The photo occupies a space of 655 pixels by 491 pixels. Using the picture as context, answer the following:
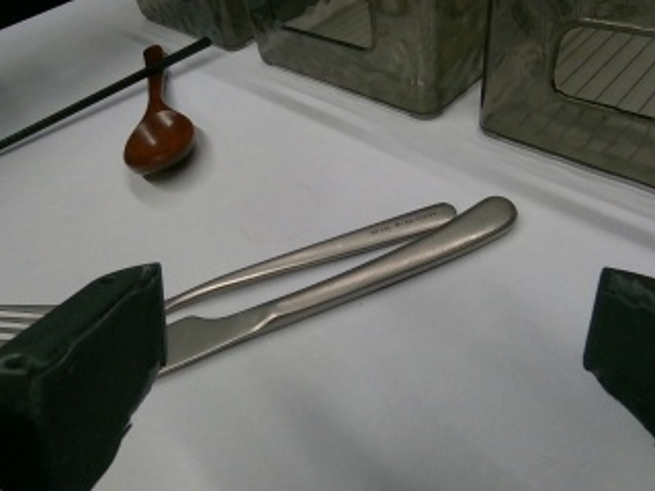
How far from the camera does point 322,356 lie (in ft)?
0.517

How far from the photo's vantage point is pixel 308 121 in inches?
10.02

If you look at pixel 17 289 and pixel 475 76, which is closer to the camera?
pixel 17 289

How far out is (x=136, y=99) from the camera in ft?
1.039

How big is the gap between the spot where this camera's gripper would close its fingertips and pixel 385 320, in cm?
5.5

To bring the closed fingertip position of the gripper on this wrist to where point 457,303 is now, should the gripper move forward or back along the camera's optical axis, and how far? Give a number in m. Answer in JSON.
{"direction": "forward", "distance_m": 0.048}

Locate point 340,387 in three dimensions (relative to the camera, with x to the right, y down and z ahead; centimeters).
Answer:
(0.5, 4.8, 14.9)

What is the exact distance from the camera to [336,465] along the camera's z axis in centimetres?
13.3

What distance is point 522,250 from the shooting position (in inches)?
6.67

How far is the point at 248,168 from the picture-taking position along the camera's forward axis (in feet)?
0.779

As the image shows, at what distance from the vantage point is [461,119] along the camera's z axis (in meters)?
0.229

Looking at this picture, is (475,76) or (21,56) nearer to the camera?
(475,76)

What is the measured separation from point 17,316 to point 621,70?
321 mm

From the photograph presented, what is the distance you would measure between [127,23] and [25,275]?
1.009ft

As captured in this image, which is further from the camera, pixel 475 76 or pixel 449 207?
pixel 475 76

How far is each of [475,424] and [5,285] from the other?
22.1 cm

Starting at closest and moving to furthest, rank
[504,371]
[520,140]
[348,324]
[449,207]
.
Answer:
[504,371]
[348,324]
[449,207]
[520,140]

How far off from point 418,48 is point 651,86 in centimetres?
11.8

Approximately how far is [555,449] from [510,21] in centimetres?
16.1

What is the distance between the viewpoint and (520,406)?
0.133 m

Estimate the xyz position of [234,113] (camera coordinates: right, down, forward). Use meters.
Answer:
(-0.058, -0.082, 0.276)

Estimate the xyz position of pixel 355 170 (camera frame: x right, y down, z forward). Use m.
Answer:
(0.014, -0.037, 0.219)

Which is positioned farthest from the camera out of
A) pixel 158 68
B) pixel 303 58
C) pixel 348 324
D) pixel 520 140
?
pixel 158 68

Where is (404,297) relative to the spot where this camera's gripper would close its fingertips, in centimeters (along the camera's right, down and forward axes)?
(2.0, 1.3, 5.4)

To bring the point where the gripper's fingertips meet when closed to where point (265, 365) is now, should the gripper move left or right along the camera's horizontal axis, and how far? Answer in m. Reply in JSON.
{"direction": "left", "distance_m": 0.032}

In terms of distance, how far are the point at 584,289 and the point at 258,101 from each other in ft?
0.694

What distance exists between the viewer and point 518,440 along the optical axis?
0.127 m
